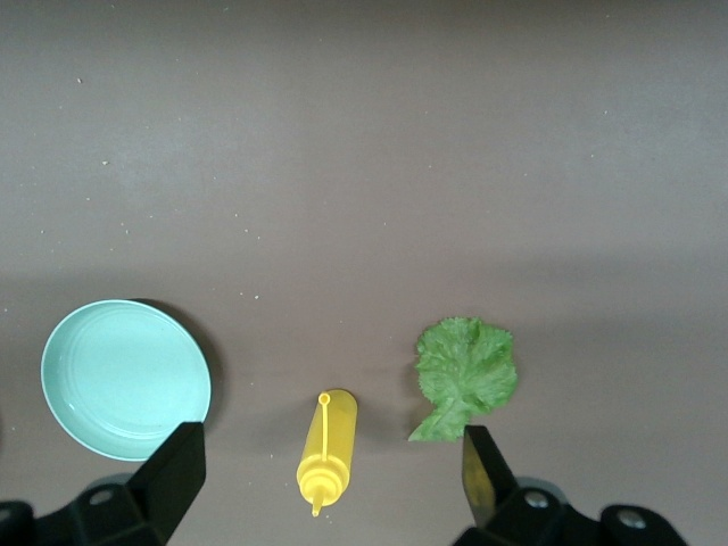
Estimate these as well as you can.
Please give distance of point (63, 431) from point (441, 25).
A. 0.653 meters B. 1.160 meters
A
Is point (348, 465) nearer the camera than point (7, 346) is?
A. Yes B. No
A
how far away is point (441, 25) from the camera in this shot
A. 0.289 meters B. 0.451 meters
B
How far away does point (387, 357) sit from the point where this was shot?
A. 0.310 meters B. 0.856 meters C. 0.515 meters D. 1.422 meters
C
